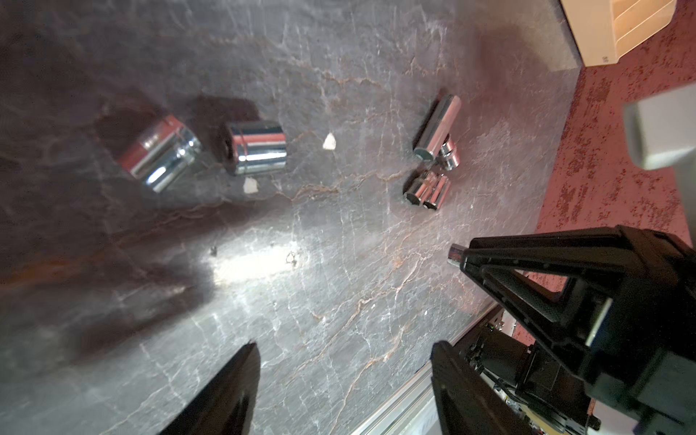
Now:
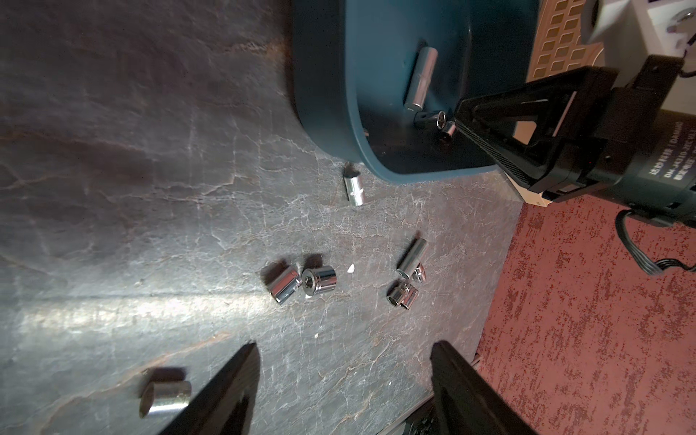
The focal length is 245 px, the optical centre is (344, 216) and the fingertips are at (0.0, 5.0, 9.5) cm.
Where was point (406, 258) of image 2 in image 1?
[426, 130]
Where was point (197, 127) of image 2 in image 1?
out of view
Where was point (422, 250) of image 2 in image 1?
[447, 111]
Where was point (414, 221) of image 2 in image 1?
[432, 66]
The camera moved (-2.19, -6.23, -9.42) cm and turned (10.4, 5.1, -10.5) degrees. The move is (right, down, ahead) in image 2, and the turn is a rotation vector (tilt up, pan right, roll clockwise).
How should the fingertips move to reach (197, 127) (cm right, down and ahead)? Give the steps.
Match in image 1: out of view, so can't triangulate
Estimated depth ≈ 12.4 cm
Right of the camera ≈ -7.5 cm
Down from the camera ≈ -4.2 cm
From the fingertips = (right, down, depth) − fingertips = (-7.5, -4.2, 12.4) − (0.0, 5.0, 9.5) = (-7.5, -9.2, 2.9) cm
Would closing now pinch that exact spot? no
